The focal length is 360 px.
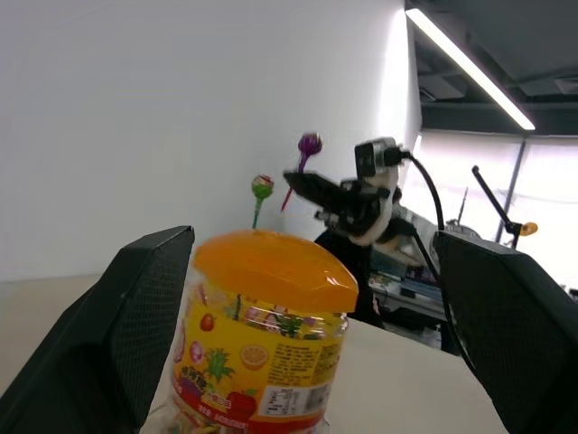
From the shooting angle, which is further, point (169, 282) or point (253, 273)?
point (253, 273)

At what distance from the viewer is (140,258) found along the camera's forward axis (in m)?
0.07

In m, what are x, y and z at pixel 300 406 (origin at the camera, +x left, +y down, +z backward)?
(-0.008, 0.128, -0.241)

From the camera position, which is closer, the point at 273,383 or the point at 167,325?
the point at 167,325

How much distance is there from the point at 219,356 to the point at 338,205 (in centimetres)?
22.0

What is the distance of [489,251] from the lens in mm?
77

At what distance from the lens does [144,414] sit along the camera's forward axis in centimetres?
7.0

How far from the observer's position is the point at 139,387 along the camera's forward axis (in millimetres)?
67

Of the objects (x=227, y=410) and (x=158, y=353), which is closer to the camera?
(x=158, y=353)

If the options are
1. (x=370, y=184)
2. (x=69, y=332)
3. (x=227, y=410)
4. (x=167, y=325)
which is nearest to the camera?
(x=69, y=332)

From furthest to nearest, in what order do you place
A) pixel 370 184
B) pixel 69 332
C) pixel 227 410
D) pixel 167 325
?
pixel 370 184 > pixel 227 410 > pixel 167 325 > pixel 69 332

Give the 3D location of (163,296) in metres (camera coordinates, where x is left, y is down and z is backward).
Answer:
(0.028, 0.017, -0.079)

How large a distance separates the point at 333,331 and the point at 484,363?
18.0cm

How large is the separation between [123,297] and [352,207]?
0.35 metres

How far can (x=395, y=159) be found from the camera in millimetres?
417

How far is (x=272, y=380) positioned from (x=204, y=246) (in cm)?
10.4

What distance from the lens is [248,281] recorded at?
0.23 meters

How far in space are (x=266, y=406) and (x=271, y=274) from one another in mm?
86

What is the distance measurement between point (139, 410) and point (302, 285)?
0.561 ft

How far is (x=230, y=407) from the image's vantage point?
0.745ft

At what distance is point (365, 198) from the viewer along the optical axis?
1.298 ft

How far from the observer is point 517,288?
2.62 inches

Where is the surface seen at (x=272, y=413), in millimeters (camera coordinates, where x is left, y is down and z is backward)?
(11, 128, -232)
